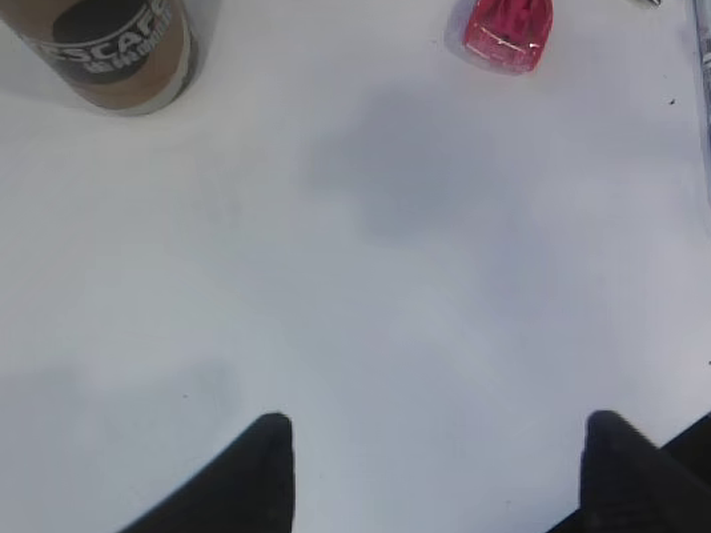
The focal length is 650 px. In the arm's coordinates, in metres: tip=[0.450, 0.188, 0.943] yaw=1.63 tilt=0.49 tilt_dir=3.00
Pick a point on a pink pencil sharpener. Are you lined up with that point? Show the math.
Pink pencil sharpener: pixel (505, 20)
Where the gripper would land: (392, 399)
Offset right in the image ~ 0.047 m
Offset up in the image ~ 0.171 m
Image right, in the arm's axes = (cos(yaw), sin(yaw)) = (cos(1.63), sin(1.63)) = (-0.059, 0.998)
Image up, in the arm's axes = (-sin(yaw), cos(yaw)) = (-0.998, -0.059)
Move = offset right * image right + offset up * image up = 0.047 * (-0.059, 0.998) + 0.171 * (-0.998, -0.059) = (-0.173, 0.037) m
Goal = tip + move = (0.450, 0.188) + (-0.173, 0.037) = (0.277, 0.225) m
Length of the move = sqrt((-0.173)**2 + 0.037**2) = 0.177 m
Lined up (within 0.02 m)? 0.177 >= 0.02, so no
